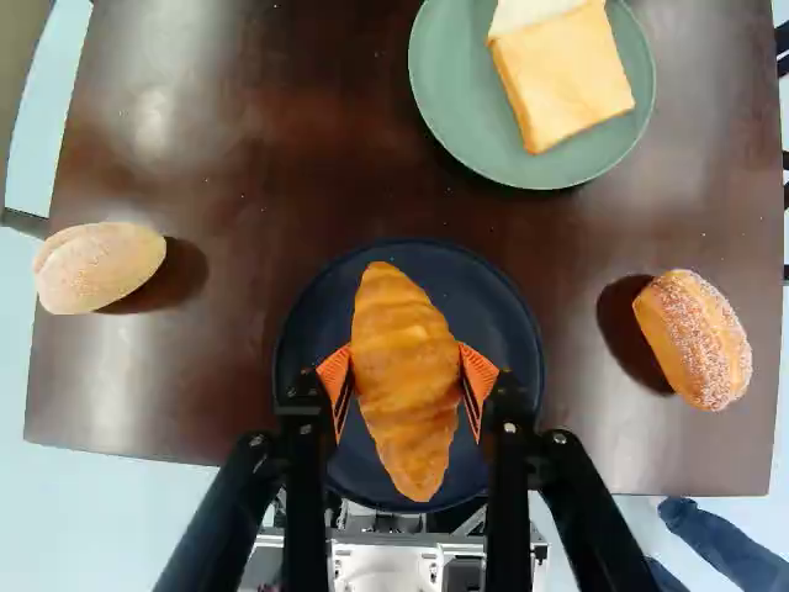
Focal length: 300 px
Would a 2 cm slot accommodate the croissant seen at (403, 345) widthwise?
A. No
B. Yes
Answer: A
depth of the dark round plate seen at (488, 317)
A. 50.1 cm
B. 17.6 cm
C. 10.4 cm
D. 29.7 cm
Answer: D
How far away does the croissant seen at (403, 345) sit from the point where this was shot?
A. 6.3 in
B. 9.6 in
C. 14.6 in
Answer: A
